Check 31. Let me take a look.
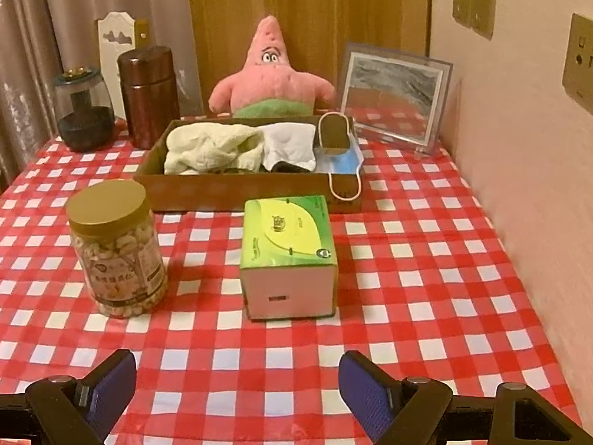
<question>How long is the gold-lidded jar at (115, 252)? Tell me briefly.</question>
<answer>Around 16.2 centimeters long.</answer>
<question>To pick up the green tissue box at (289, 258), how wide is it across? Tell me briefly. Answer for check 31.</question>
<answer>I'd estimate 9.7 centimeters.</answer>
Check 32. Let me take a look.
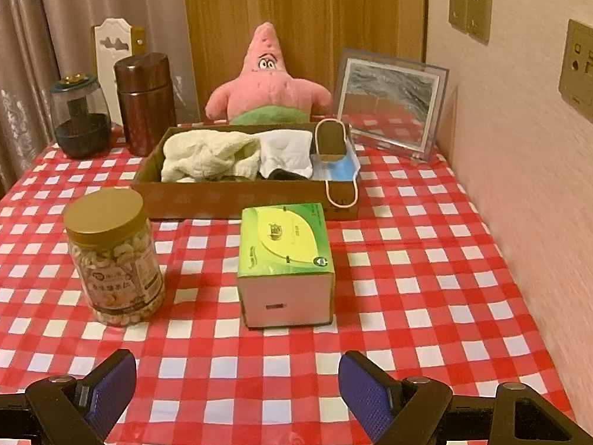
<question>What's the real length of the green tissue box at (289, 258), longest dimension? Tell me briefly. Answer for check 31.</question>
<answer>It comes to about 14.4 centimeters.</answer>
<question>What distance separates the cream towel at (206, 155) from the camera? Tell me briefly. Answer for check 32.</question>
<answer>66.0 centimeters or so.</answer>
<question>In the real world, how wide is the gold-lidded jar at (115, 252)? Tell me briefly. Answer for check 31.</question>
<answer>About 9.2 centimeters, judging by the image.</answer>
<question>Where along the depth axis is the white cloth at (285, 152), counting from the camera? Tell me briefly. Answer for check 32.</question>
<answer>I'd say 68.1 centimeters.</answer>
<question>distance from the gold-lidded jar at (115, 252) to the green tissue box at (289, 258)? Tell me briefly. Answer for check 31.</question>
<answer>Just about 18.3 centimeters.</answer>
